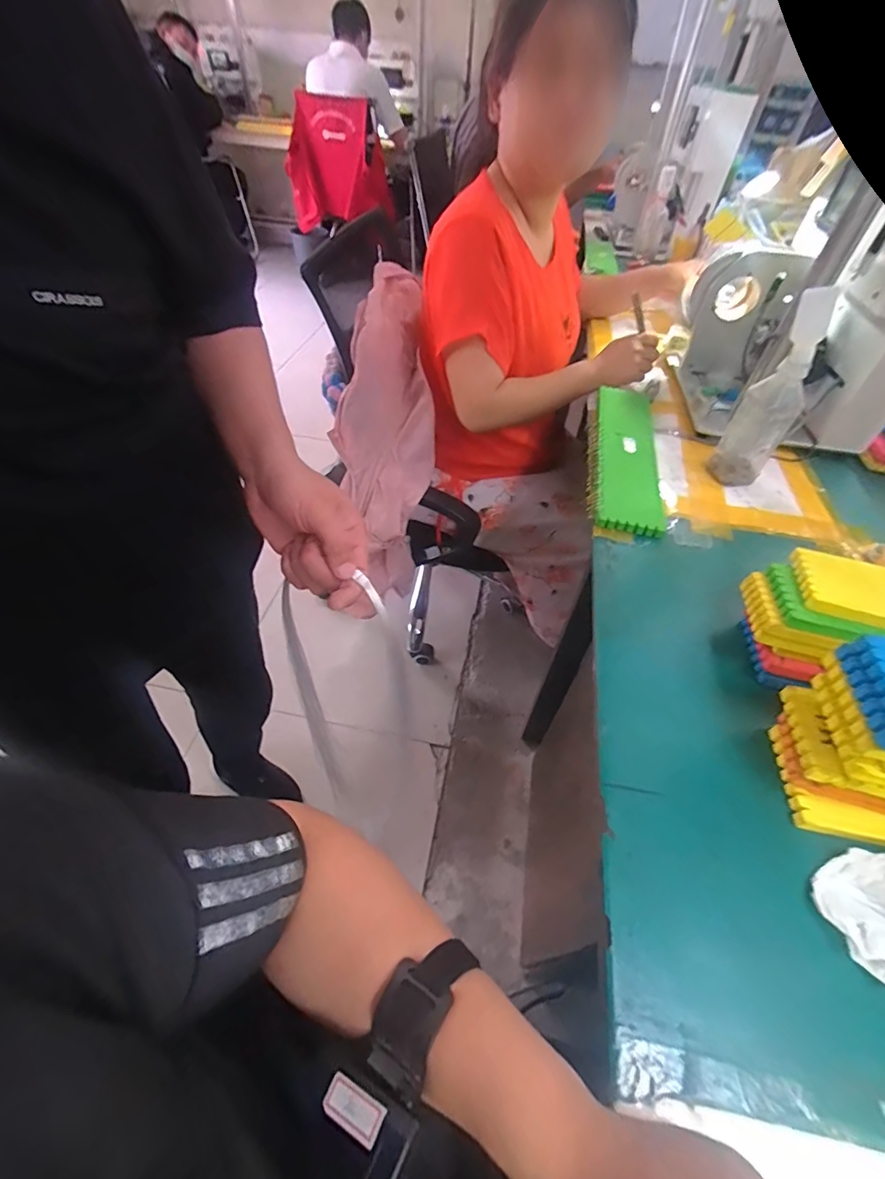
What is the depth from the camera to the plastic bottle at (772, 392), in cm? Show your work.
Opposite edges: (839, 289), (722, 485)
True size across the line of sight ≈ 28.4 cm
Size in pixels = √((839 - 722)² + (485 - 289)²) = 228 px
Focal length ≈ 470 px
Distance = focal length × true size / size in pixels = 470 × 28.4 / 228 = 58.5 cm
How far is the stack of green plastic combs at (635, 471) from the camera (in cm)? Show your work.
Opposite edges: (631, 389), (631, 534)
True size across the line of sight ≈ 21.0 cm
Size in pixels = 534 - 389 = 145 px
Distance = focal length × true size / size in pixels = 470 × 21.0 / 145 = 68.1 cm
